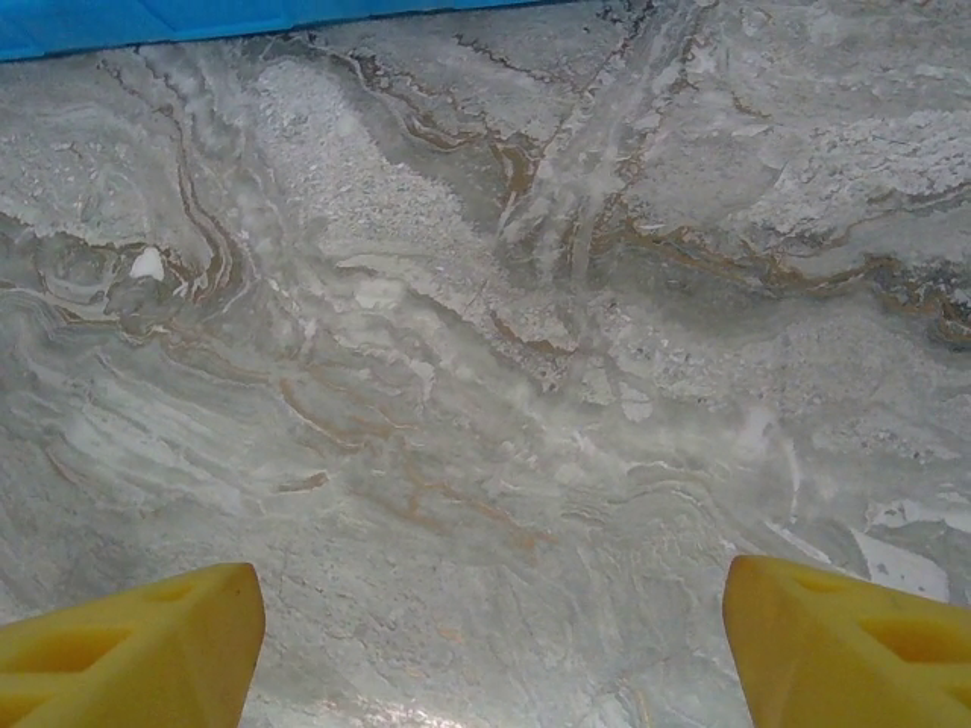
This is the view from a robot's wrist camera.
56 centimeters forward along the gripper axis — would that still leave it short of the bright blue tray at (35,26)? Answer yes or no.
no

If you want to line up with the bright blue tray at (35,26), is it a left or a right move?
left

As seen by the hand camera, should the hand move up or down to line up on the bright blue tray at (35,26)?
up

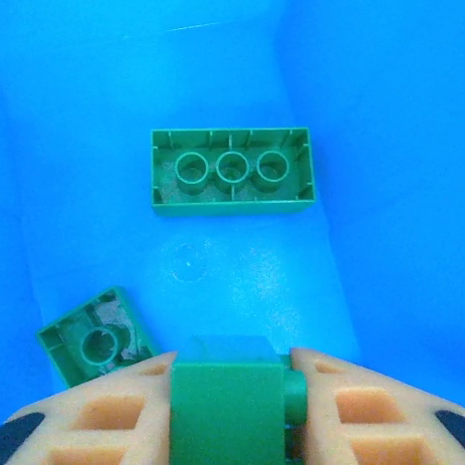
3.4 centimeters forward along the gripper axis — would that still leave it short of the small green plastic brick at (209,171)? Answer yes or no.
yes

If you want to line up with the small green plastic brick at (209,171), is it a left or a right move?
left

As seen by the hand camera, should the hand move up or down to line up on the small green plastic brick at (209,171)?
up

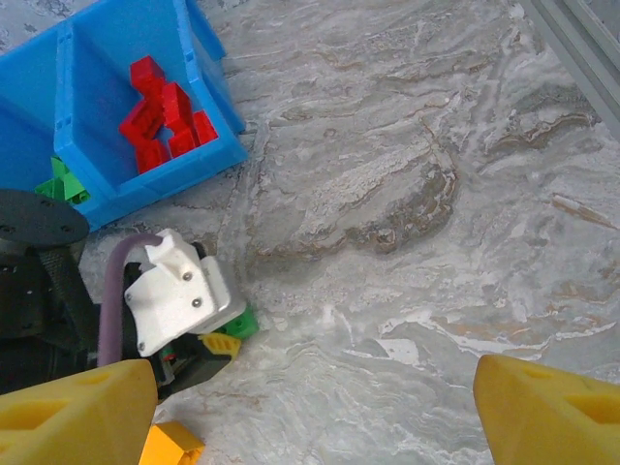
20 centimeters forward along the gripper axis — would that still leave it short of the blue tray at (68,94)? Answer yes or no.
yes

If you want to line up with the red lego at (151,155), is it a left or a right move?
left

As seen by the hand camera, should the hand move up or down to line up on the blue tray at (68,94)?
up

